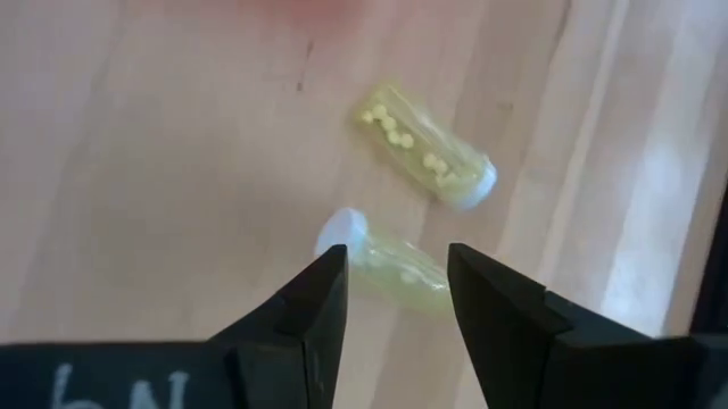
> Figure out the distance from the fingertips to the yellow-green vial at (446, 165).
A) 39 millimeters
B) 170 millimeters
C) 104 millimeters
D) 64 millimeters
D
